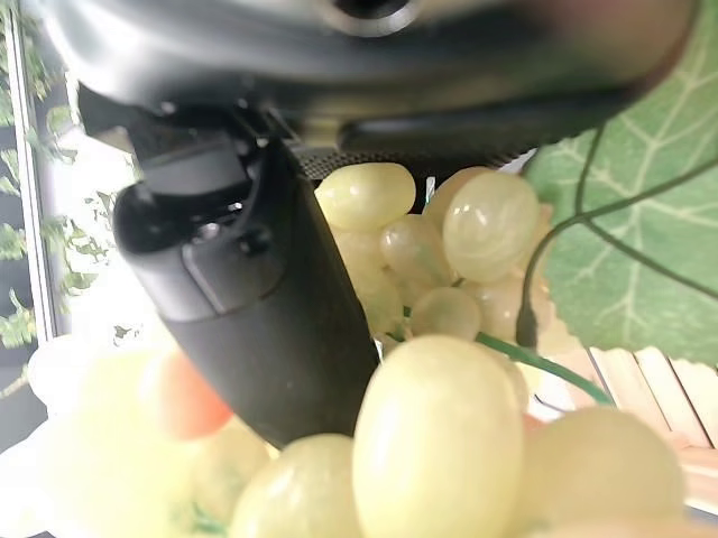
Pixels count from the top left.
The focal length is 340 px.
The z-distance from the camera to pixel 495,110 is 48 millimetres.
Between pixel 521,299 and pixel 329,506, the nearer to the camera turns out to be pixel 329,506.
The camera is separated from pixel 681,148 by 65 millimetres.
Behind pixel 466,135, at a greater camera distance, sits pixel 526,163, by 25 millimetres.
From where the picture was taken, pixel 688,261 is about 72 millimetres away.
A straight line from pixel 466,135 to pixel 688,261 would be 60 millimetres long.
